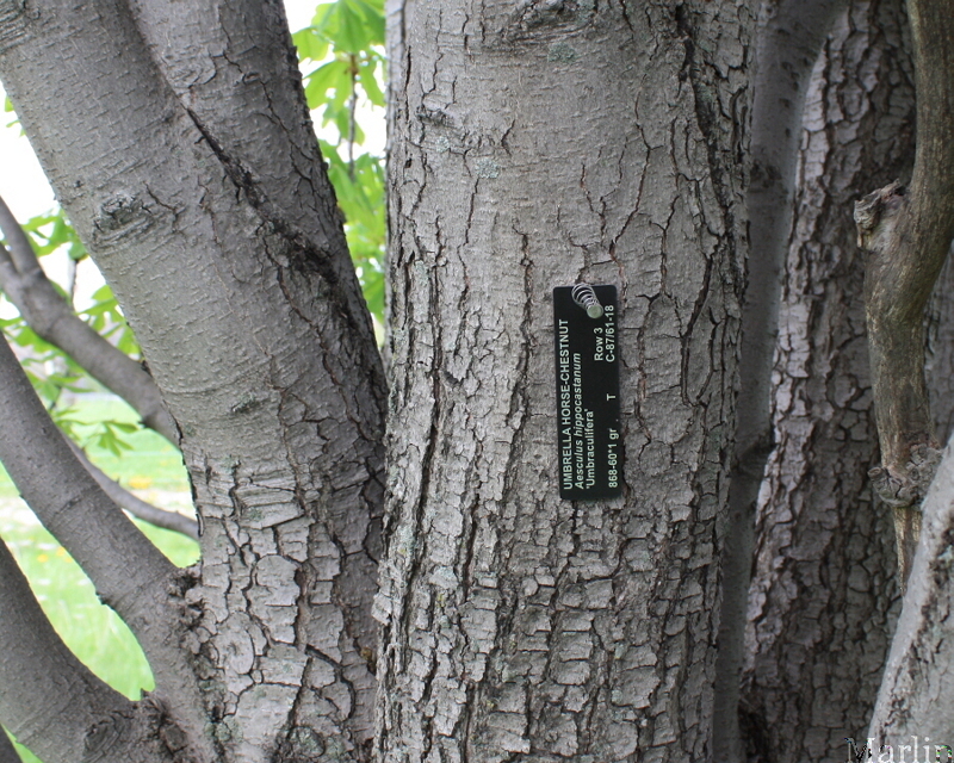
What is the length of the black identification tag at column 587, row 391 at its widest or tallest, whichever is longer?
10.5 centimetres.
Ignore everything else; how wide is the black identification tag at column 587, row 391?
2.9 centimetres.
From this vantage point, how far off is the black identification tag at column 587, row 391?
58.1 centimetres.
